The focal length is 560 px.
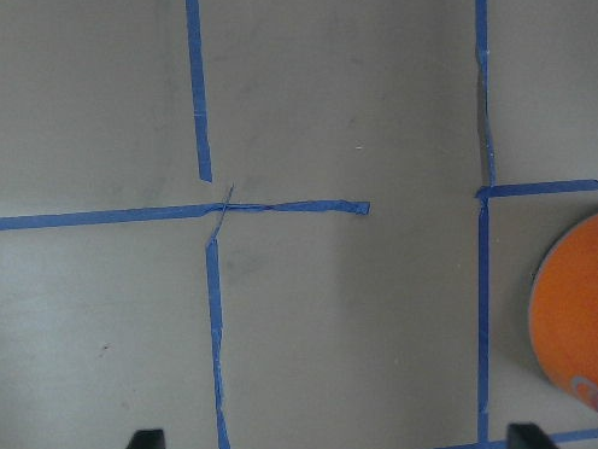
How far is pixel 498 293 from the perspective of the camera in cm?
50.3

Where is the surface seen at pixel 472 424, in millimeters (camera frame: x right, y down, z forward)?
(160, 184, 515)

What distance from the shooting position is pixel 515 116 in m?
0.48

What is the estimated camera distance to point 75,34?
1.409ft

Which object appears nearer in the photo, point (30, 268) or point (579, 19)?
point (30, 268)

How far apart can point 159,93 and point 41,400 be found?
0.888ft

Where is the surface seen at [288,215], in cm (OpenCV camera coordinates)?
(-0.9, -0.8, 46.9)

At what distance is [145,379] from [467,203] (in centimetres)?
31.4

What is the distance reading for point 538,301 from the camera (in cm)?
48.2

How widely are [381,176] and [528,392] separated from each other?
0.25 metres

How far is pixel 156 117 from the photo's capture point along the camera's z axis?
44.5 cm

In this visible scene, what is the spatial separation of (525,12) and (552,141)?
11.1cm

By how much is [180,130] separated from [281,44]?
107mm

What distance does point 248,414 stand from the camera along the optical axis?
0.48 metres

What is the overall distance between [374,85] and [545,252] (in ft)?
0.71

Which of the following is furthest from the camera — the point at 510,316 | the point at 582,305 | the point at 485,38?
the point at 510,316

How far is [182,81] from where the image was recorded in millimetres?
444

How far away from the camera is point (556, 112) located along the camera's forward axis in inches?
19.28

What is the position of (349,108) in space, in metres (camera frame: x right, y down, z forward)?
(0.041, -0.096, 0.465)

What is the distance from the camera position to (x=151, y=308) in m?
0.46

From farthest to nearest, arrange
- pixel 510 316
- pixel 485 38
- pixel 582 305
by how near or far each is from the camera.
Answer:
pixel 510 316 → pixel 485 38 → pixel 582 305

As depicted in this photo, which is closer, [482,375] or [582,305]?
[582,305]
